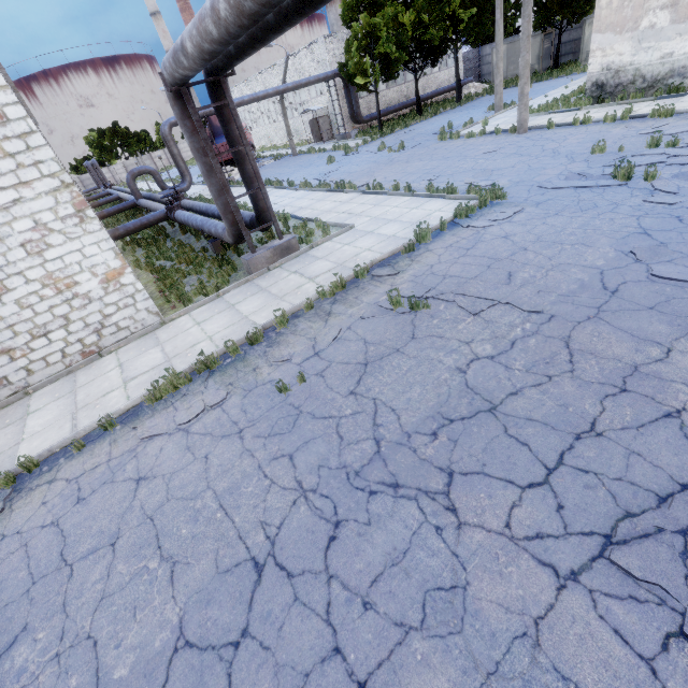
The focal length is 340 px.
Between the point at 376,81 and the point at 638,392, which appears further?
the point at 376,81

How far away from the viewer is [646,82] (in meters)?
15.5

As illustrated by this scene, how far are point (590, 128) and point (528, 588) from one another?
58.6ft

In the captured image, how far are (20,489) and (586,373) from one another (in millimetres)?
8846

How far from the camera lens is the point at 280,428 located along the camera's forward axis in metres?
5.25

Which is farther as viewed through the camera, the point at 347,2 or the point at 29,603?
the point at 347,2

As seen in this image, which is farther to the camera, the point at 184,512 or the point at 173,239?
the point at 173,239

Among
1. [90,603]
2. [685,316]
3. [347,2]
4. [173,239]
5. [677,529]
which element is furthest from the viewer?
[347,2]

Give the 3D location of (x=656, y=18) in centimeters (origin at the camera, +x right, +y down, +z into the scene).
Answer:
(1301, -1354, 1433)

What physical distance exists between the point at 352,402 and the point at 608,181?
386 inches

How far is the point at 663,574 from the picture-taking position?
2.82 m

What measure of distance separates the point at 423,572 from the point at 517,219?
28.6 ft

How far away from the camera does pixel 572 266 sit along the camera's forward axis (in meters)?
6.69

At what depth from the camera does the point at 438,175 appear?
46.8 ft

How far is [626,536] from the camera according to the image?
122 inches

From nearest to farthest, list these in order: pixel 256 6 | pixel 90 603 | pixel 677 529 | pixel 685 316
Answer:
pixel 677 529
pixel 90 603
pixel 256 6
pixel 685 316

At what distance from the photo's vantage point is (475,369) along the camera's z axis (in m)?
5.19

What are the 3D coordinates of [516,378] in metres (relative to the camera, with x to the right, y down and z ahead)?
(2.43, 0.49, 4.84)

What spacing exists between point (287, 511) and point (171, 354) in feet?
17.7

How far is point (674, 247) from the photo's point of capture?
6316 millimetres

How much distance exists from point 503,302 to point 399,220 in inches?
238

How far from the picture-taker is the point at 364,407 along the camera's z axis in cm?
514

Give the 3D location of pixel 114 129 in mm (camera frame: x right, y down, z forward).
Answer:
(-45369, -42394, 68000)
